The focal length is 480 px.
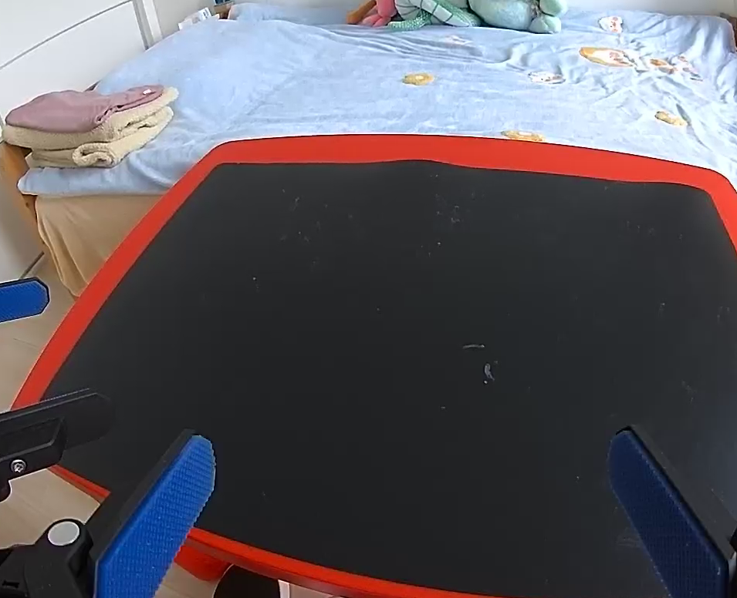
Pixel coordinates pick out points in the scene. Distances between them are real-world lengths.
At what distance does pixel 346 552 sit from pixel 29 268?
1651mm

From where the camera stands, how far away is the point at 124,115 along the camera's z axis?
784 millimetres

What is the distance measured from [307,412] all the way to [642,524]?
0.27 metres

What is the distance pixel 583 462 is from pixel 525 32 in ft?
4.17

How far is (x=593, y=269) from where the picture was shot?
0.38 meters

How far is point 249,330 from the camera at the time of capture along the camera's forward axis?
1.278 feet

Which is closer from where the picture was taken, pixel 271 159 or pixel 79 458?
pixel 79 458

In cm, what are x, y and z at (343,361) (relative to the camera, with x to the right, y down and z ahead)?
(-1.9, 4.7, 35.4)

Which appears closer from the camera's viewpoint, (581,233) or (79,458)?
(79,458)

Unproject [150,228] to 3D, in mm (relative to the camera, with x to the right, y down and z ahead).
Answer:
(-267, -85, 533)

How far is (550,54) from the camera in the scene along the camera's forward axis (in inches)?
39.20

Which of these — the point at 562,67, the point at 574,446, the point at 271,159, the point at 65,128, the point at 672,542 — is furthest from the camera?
the point at 562,67

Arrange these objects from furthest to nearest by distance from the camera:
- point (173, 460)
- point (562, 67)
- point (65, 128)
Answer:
point (562, 67) > point (65, 128) > point (173, 460)

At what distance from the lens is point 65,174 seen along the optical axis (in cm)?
84.2

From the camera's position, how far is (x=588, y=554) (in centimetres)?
22.4

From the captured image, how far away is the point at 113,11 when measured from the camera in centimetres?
147.3

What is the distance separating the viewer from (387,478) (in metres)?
0.28

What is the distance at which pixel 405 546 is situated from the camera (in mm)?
249

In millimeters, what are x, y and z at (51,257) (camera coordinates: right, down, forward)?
(-831, -109, 1038)

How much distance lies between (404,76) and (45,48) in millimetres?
1332

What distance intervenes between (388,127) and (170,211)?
0.38m

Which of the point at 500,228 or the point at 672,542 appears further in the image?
the point at 500,228

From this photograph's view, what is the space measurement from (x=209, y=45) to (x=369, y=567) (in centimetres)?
135.0
